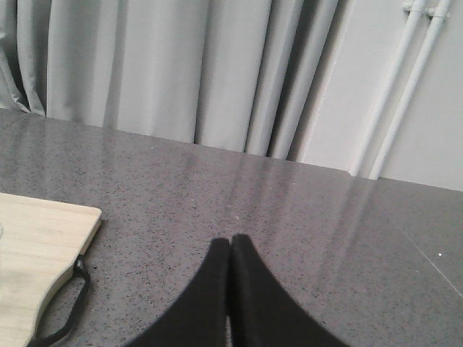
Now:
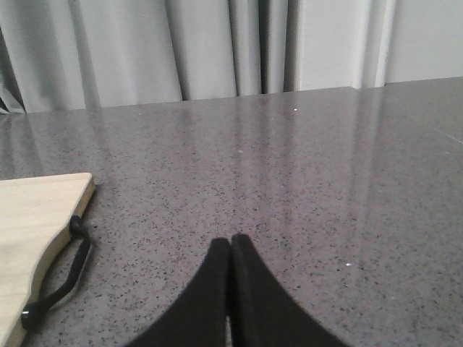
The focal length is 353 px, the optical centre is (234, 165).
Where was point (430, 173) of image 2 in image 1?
[397, 289]
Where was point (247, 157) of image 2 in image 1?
[241, 226]
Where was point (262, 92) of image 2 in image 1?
[268, 155]
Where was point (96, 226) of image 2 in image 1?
[96, 267]
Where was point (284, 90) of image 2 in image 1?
[287, 159]
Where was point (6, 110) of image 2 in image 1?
[28, 109]
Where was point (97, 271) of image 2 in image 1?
[90, 317]
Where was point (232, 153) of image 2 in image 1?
[229, 218]
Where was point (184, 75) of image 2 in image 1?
[201, 121]
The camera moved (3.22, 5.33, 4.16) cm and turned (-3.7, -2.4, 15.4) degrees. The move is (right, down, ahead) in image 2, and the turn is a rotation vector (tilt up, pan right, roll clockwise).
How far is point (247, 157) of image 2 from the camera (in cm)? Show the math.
In image 1: (241, 226)
Lens distortion: small
Without the rotation = (241, 226) rotated by (3.7, 2.4, -15.4) degrees = (268, 197)
Parallax in y = 197 − 157 = 40 px
Pixels from centre = 197 − 165 = 32 px
Depth = (focal length × move down − pixels from centre × move ahead) / parallax = (353 × 5.33 − 32 × 4.16) / 40 = (1881.49 − 133.12) / 40 = 1748.37 / 40 = 43.7 cm
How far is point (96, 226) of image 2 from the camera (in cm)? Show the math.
In image 1: (96, 267)
Lens distortion: small
Without the rotation = (96, 267) rotated by (3.7, 2.4, -15.4) degrees = (143, 272)
Parallax in x = 143 − 96 = 47 px
Pixels from centre = 143 − 234 = -91 px
Depth = (focal length × move right − pixels from centre × move ahead) / parallax = (353 × 3.22 − (-91) × 4.16) / 47 = (1136.66 − (-378.56)) / 47 = 1515.22 / 47 = 32.2 cm
